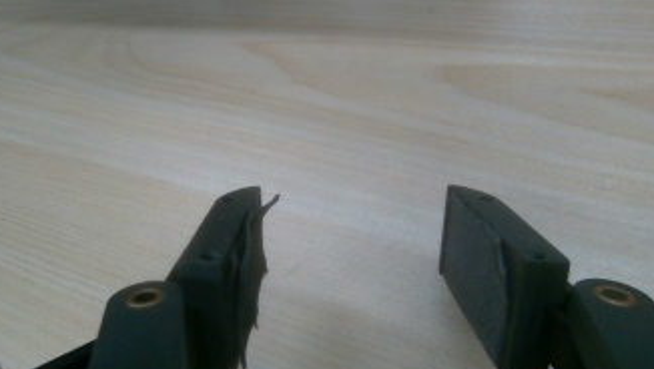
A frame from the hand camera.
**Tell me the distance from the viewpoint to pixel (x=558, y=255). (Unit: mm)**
Approx. 72 mm

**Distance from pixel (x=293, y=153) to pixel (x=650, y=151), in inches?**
Approx. 4.3 in

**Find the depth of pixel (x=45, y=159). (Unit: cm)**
Approx. 19.5 cm

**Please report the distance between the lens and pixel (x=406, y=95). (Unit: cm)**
Approx. 15.8 cm

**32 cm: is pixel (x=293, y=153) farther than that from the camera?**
No

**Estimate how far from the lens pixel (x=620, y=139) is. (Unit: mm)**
Approx. 131 mm

